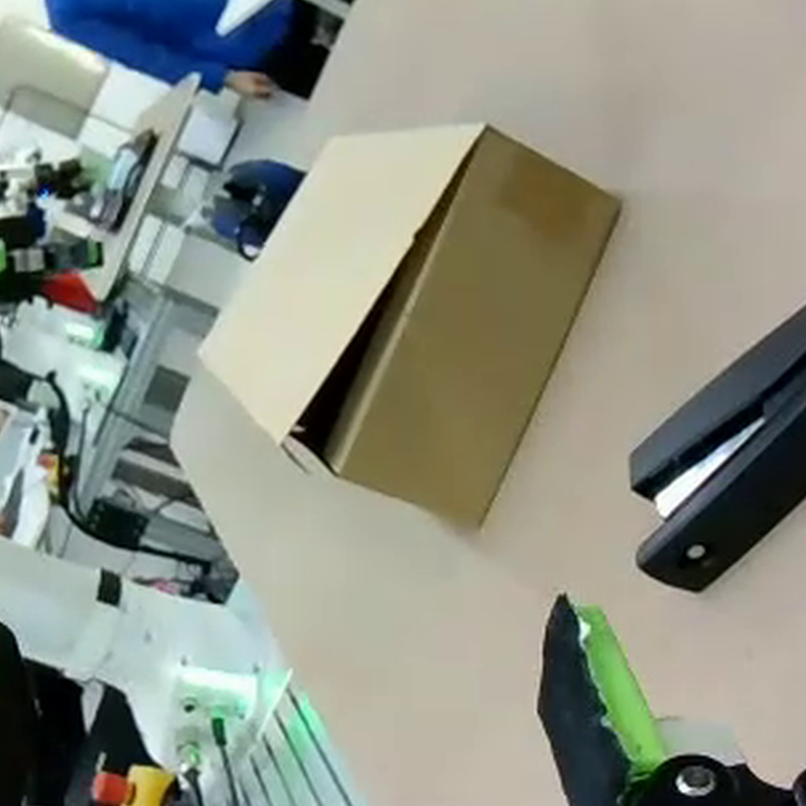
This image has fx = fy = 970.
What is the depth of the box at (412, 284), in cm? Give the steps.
Physical span ≈ 18.1 cm
Edge pixels: (324, 473), (487, 126)
Apparent span = √((487 - 324)² + (473 - 126)²) = 383 px
Distance from the camera = focal length · physical span / apparent span = 970 · 18.1 / 383 = 45.8 cm
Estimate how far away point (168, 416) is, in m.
2.415
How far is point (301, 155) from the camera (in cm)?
109.6
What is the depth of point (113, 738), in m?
2.269
